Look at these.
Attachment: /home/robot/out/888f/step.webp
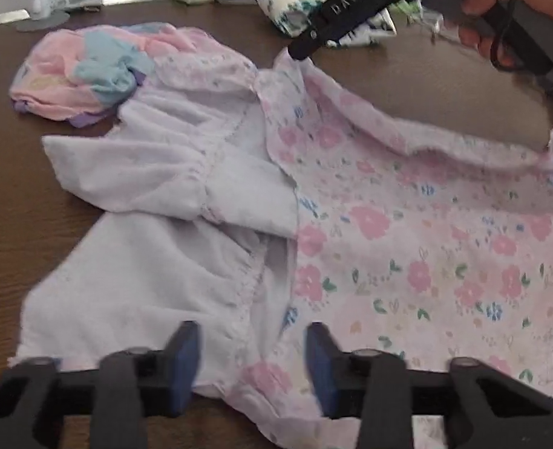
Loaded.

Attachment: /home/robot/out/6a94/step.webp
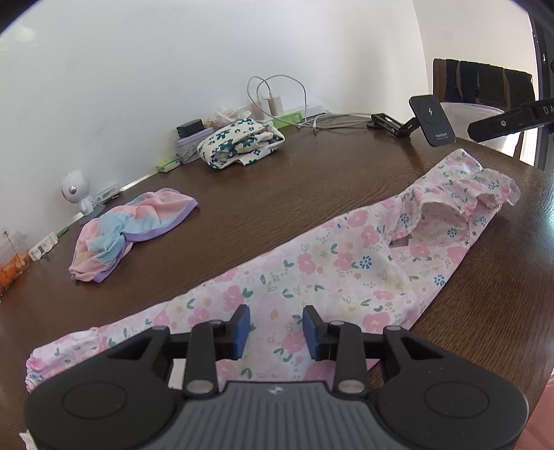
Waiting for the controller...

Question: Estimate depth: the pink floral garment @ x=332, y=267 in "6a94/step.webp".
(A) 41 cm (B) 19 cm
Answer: (B) 19 cm

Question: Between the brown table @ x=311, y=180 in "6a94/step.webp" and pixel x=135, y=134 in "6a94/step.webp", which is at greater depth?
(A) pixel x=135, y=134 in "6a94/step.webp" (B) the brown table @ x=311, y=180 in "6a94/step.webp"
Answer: (A) pixel x=135, y=134 in "6a94/step.webp"

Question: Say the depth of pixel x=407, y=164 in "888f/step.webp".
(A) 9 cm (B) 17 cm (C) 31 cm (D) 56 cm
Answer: (C) 31 cm

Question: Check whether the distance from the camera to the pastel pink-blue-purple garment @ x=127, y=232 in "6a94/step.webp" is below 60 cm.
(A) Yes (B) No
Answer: (A) Yes

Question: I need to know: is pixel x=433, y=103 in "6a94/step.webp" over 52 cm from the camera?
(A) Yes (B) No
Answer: (B) No

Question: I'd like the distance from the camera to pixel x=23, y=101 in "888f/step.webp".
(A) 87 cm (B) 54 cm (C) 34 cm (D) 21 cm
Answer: (C) 34 cm

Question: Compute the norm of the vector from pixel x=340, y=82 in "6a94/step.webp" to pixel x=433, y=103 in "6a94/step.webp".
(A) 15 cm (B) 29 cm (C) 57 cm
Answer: (C) 57 cm

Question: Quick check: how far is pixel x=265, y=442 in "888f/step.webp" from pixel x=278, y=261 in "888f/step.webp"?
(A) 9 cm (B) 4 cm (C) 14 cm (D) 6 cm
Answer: (A) 9 cm

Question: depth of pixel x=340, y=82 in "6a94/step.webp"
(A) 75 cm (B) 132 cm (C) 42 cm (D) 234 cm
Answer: (A) 75 cm

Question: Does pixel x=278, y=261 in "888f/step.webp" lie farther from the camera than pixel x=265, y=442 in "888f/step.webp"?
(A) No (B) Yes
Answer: (B) Yes

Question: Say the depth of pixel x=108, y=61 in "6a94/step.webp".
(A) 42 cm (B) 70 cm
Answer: (A) 42 cm

